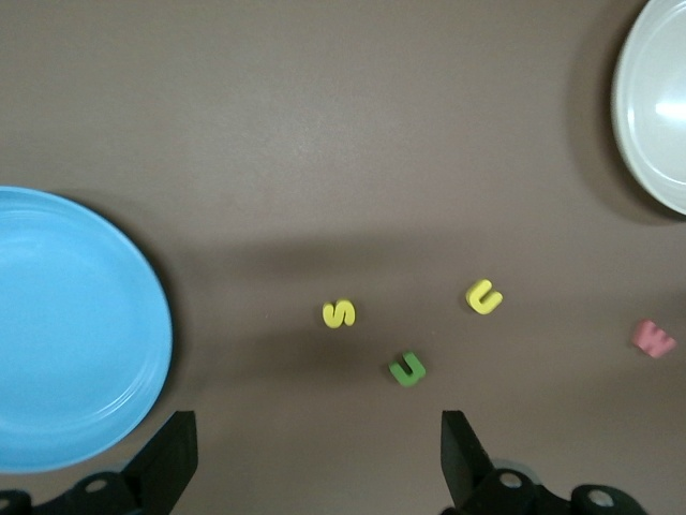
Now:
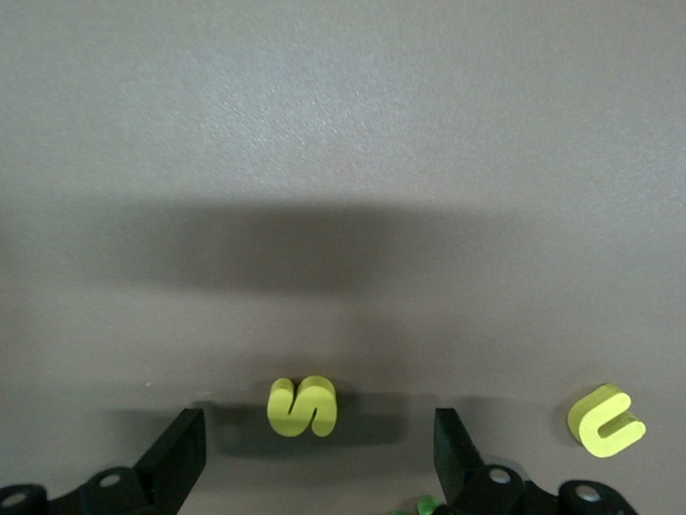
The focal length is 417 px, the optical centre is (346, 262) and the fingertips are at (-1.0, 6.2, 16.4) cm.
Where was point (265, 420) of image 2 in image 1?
[322, 324]
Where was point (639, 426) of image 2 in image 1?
[498, 295]
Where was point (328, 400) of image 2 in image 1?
[350, 307]
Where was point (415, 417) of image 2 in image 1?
[393, 311]
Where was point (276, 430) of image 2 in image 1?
[328, 326]
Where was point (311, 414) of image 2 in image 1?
[343, 315]
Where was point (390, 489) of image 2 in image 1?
[387, 349]
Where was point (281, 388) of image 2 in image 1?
[327, 306]
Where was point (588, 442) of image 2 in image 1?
[476, 307]
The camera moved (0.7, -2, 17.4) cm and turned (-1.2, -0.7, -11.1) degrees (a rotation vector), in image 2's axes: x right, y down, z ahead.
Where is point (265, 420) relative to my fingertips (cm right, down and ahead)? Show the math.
Same point in image 1: (322, 324)
Lens distortion: small
Corrected for the turn = (322, 324) rotated by (1.2, 0.7, 11.1) degrees = (317, 310)
Parallax in y = 310 - 420 = -110 px
Pixels from centre = 310 - 262 = 48 px
Depth = (focal length * move down - pixels from centre * move ahead) / parallax = (417 * (-2) - 48 * 17.4) / (-110) = (-834 - 835.2) / (-110) = -1669.2 / (-110) = 15.2 cm
Right of the camera = (x - centre x) * depth / focal length = (265 - 346) * 15.2 / 417 = -3.0 cm
Down from the camera = (y - centre y) * depth / focal length = (420 - 262) * 15.2 / 417 = 5.8 cm
Offset = (right, down, depth) - fingertips = (-3.0, 5.8, 15.2) - (-1.0, 6.2, 16.4) = (-2.0, -0.4, -1.2) cm
Between the fingers? yes
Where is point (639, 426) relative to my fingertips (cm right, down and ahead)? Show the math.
Same point in image 1: (498, 295)
Lens distortion: small
Corrected for the turn = (498, 295) rotated by (1.2, 0.7, 11.1) degrees = (495, 316)
Parallax in x = 495 - 639 = -144 px
Pixels from centre = 495 - 346 = 149 px
Depth = (focal length * move right - pixels from centre * move ahead) / parallax = (417 * 0.7 - 149 * 17.4) / (-144) = (291.9 - 2592.6) / (-144) = -2300.7 / (-144) = 16.0 cm
Right of the camera ≈ 11.4 cm
Down from the camera ≈ 6.4 cm
Offset = (right, down, depth) - fingertips = (11.4, 6.4, 16.0) - (-1.0, 6.2, 16.4) = (12.4, 0.2, -0.4) cm
Between the fingers? no
